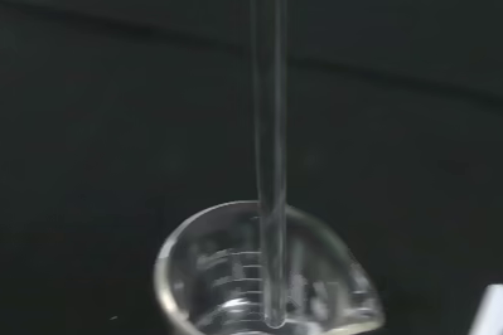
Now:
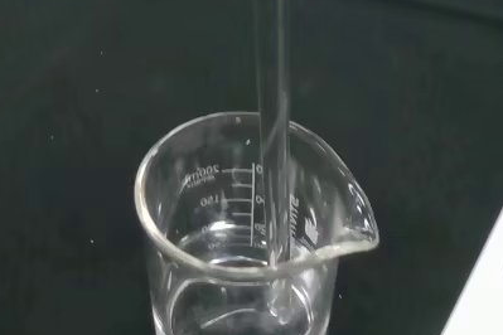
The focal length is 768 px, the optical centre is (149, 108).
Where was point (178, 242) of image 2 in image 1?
[195, 321]
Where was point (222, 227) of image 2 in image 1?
[235, 304]
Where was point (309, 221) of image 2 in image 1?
[316, 299]
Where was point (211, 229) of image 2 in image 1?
[225, 307]
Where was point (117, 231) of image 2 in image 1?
[135, 308]
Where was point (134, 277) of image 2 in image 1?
out of view
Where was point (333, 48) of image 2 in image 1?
[330, 123]
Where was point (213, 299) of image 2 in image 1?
out of view
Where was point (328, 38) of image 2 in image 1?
[325, 114]
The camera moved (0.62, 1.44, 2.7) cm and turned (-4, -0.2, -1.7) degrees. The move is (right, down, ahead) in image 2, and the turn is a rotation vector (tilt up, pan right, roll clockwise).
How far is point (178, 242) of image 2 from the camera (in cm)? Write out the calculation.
Match in image 1: (195, 321)
Lens distortion: small
Corrected for the turn = (195, 321) rotated by (4, 0.2, 1.7) degrees = (191, 266)
Parallax in y = 266 - 242 = 24 px
Pixels from centre = 266 - 108 = 158 px
Depth = (focal length * move down - pixels from centre * move ahead) / parallax = (768 * 1.44 - 158 * 2.7) / 24 = (1105.92 - 426.6) / 24 = 679.32 / 24 = 28.3 cm
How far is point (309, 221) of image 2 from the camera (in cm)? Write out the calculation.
Match in image 1: (316, 299)
Lens distortion: small
Corrected for the turn = (316, 299) rotated by (4, 0.2, 1.7) degrees = (311, 248)
Parallax in y = 248 - 221 = 27 px
Pixels from centre = 248 - 108 = 140 px
Depth = (focal length * move down - pixels from centre * move ahead) / parallax = (768 * 1.44 - 140 * 2.7) / 27 = (1105.92 - 378) / 27 = 727.92 / 27 = 27.0 cm
